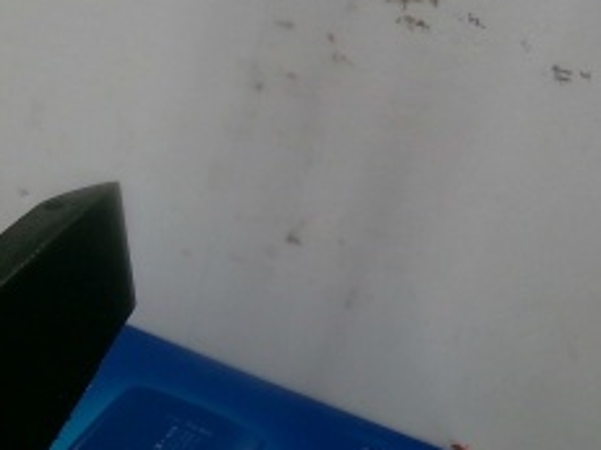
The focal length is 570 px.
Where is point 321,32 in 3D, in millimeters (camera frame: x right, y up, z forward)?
(10, 89, 257)

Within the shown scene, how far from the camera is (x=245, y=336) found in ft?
0.98

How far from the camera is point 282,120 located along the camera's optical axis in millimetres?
271

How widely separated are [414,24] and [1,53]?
219 mm

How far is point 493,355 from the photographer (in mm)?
269

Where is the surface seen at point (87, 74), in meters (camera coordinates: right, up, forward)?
(-0.110, 0.078, 0.292)

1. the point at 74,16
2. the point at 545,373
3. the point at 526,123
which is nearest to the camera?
the point at 526,123

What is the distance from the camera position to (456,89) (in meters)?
0.25

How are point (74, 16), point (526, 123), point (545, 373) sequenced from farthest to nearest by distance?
point (74, 16)
point (545, 373)
point (526, 123)

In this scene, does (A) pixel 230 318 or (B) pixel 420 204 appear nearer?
(B) pixel 420 204

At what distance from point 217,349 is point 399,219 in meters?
0.12

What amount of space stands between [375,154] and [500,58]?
0.07 m

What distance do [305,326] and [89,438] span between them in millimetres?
109

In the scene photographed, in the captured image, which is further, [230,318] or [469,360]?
[230,318]

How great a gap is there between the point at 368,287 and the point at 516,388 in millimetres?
85

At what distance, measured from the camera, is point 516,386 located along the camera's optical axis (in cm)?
27.0

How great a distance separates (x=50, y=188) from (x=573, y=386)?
28.5cm

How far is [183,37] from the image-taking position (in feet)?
0.90

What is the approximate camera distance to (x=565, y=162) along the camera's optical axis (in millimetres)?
242

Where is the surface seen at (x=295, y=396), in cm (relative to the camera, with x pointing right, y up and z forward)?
(-0.2, -8.7, 29.4)

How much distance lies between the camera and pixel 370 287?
0.909ft

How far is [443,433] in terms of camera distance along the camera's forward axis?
0.932 ft

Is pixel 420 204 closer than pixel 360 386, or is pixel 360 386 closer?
pixel 420 204
